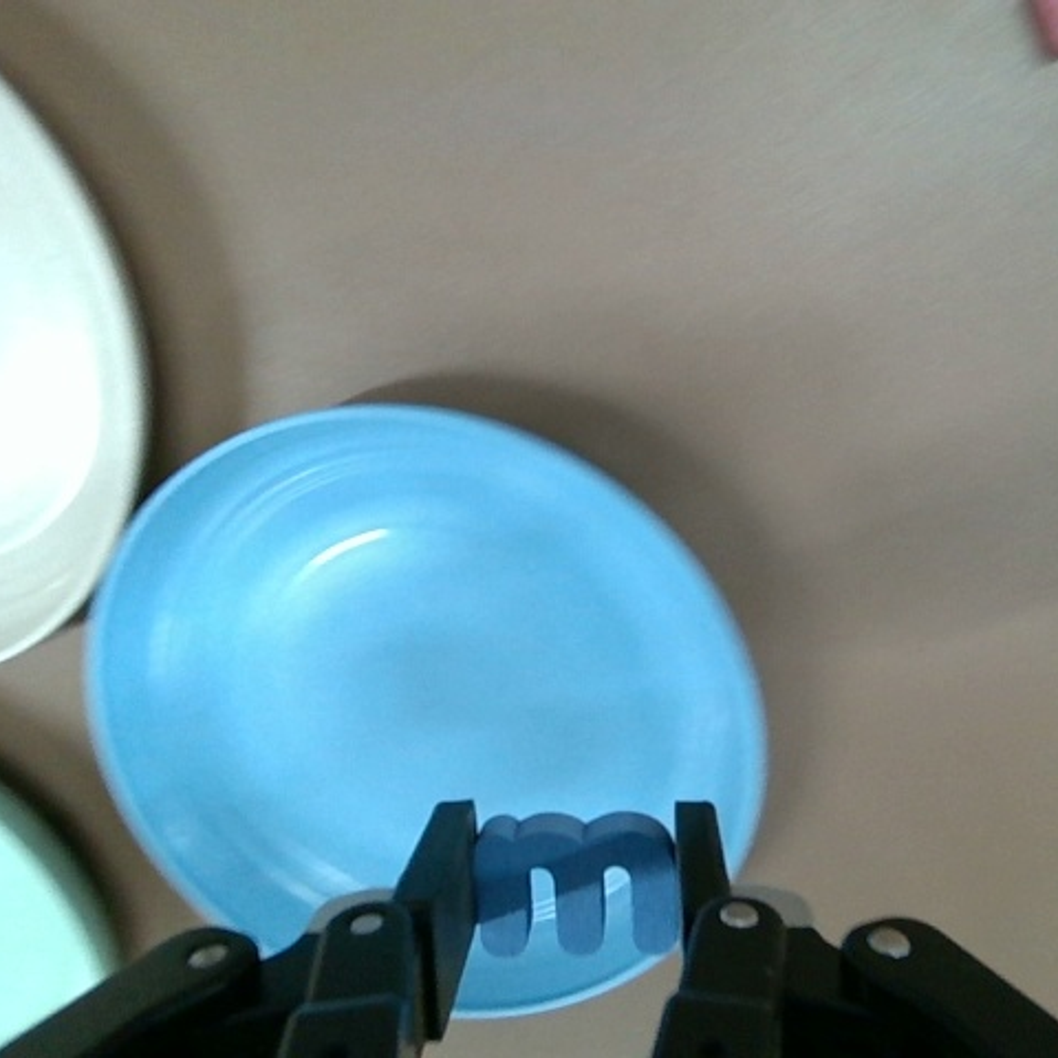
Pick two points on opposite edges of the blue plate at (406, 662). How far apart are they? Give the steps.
Real size ≈ 19.3 cm
Opposite edges: (89, 716), (725, 608)
Apparent size = √((725 - 89)² + (716 - 608)²) = 645 px
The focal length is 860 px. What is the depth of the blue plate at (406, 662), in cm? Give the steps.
Distance from the camera = focal length × real size / apparent size = 860 × 19.3 / 645 = 25.7 cm
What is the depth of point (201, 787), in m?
0.274
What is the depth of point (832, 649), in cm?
25.0
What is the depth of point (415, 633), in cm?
25.7
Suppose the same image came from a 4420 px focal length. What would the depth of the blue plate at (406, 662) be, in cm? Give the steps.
Distance from the camera = focal length × real size / apparent size = 4420 × 19.3 / 645 = 132.3 cm
